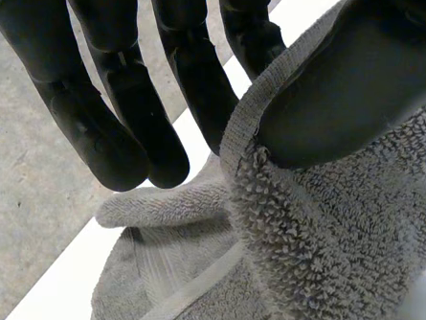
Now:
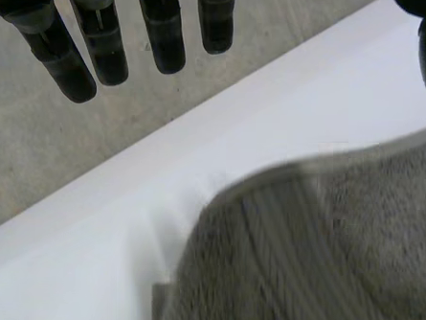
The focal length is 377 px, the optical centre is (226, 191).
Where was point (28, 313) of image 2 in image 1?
out of view
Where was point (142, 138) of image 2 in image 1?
[41, 276]
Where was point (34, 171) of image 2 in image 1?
out of view
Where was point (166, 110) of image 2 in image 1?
[54, 246]
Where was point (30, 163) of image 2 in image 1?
out of view
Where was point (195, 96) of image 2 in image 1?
[76, 224]
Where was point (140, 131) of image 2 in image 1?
[37, 271]
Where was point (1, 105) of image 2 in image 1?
out of view
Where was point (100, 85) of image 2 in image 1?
out of view
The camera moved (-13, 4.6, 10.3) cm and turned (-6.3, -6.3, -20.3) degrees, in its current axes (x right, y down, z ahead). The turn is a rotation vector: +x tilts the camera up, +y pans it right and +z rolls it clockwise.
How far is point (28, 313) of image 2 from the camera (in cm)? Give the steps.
Same point in image 1: out of view, so can't triangulate
Depth by eye ≈ 29.7 cm
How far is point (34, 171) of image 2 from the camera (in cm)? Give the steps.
Same point in image 1: out of view, so can't triangulate
Depth by eye ≈ 51.1 cm
